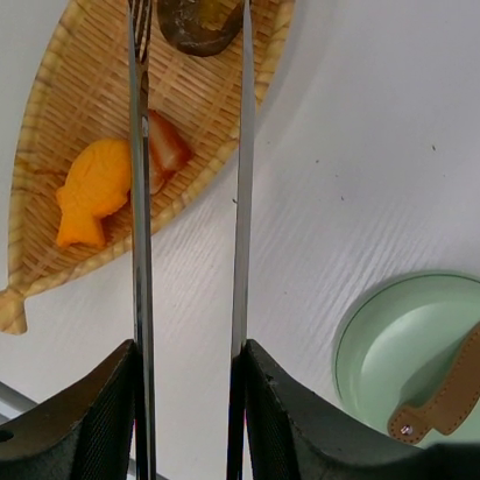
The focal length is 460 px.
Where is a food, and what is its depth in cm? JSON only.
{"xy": [193, 26], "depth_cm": 22.7}
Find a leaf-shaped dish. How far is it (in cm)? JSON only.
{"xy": [77, 105], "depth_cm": 24.5}
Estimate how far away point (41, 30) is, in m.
0.257
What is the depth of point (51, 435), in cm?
7.4
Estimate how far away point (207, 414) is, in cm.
28.6
